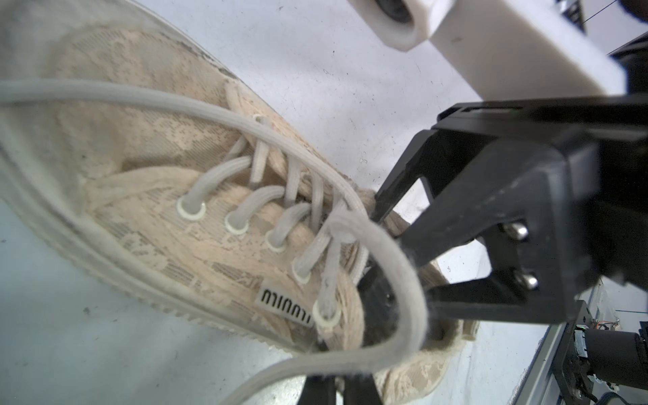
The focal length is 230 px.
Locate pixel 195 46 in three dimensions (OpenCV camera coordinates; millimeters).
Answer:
(-59, -63, 98)

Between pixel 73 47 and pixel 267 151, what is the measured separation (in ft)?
0.21

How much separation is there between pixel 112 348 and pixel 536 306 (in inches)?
6.51

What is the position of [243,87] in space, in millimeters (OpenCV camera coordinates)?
(-42, -50, 105)

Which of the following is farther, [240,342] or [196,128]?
[240,342]

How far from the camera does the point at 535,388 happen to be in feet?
0.86

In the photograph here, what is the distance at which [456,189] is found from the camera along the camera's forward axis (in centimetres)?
8.2

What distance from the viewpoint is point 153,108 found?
0.08 metres

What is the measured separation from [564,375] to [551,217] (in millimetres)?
383

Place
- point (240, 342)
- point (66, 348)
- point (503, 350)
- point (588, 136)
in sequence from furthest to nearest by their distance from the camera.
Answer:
point (503, 350) > point (240, 342) > point (66, 348) > point (588, 136)

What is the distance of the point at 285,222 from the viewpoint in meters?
0.09

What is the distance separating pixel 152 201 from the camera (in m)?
0.08

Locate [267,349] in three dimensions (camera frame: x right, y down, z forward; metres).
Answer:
(-0.035, 0.074, 0.122)

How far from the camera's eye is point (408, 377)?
111 millimetres

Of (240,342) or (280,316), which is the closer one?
(280,316)

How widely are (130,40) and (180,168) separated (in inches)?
1.85

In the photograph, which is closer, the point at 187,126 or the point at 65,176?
the point at 65,176

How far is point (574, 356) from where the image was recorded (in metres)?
0.32

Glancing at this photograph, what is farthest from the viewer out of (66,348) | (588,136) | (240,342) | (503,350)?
(503,350)

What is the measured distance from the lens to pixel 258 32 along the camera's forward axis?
16.9 cm

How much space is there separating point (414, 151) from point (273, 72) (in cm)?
11.8

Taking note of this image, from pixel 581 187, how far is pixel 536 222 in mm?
13

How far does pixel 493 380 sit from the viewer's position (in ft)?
0.73
